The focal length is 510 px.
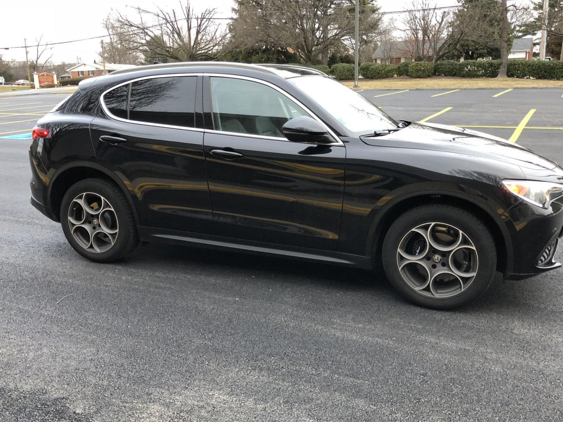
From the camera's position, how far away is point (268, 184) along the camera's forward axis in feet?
12.4

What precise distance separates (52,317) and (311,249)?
1.91 metres

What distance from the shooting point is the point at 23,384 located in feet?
9.33

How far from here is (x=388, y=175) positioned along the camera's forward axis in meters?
3.47

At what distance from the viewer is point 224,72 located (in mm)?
4014

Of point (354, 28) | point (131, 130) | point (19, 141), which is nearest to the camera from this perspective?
point (131, 130)

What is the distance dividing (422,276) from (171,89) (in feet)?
8.14

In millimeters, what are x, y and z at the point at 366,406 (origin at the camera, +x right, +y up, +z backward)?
(430, -994, -2570)

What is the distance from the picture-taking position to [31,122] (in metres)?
18.4

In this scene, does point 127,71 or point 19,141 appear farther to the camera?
point 19,141

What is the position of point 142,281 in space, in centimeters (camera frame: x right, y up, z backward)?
(-115, -58, -424)

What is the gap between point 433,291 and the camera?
353 cm

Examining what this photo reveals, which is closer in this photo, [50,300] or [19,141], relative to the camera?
[50,300]

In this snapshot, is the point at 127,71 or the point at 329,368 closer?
the point at 329,368

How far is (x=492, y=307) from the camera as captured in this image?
3.58 m

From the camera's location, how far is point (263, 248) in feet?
13.0

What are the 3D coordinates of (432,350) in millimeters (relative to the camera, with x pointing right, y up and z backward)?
(917, -848, -3055)

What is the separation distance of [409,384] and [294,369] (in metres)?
0.64

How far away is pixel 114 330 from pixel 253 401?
1256mm

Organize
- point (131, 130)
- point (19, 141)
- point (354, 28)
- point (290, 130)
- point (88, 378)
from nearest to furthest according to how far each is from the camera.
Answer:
point (88, 378) → point (290, 130) → point (131, 130) → point (19, 141) → point (354, 28)

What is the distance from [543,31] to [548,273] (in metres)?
42.8

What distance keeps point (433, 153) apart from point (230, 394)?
6.69 feet

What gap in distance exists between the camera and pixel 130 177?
13.9ft
